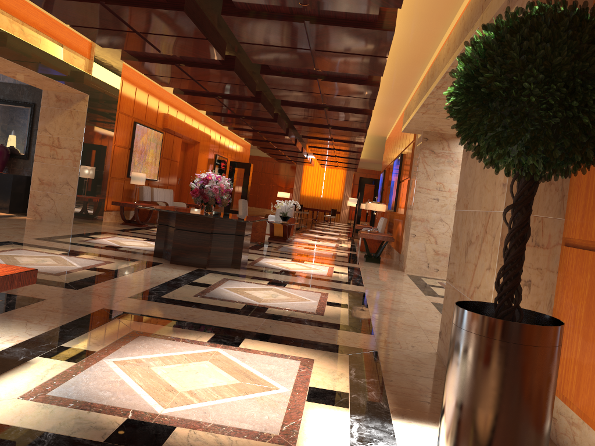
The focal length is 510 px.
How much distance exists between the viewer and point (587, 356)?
2.44m

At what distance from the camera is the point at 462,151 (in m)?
9.77

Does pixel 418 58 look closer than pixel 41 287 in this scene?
No

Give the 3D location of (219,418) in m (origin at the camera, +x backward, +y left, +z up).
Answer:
(-2.52, 0.38, -1.06)

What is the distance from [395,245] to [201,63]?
5.77m

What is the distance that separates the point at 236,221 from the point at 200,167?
474 inches

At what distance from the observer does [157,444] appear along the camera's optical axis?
2190 millimetres

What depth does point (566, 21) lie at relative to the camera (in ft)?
5.49

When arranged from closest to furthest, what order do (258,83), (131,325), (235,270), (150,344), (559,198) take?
(559,198), (150,344), (131,325), (235,270), (258,83)

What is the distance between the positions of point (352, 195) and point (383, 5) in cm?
2915

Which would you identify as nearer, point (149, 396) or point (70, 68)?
point (149, 396)

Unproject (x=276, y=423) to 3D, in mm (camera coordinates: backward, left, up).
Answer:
(-2539, 105, -1092)

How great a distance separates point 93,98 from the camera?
36.1ft

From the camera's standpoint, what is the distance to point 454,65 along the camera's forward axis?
5.45 meters

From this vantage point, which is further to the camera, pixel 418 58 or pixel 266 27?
pixel 418 58

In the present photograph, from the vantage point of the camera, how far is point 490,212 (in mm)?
3237

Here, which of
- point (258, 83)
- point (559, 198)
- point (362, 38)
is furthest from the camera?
point (258, 83)

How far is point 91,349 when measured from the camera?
327 cm

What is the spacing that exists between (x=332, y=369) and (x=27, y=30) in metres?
8.21

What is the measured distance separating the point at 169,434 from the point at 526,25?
7.20 feet

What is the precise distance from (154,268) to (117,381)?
396 cm

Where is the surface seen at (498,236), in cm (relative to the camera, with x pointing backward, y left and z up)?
(-299, -117, -20)

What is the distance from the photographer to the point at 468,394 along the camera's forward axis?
1.85 m
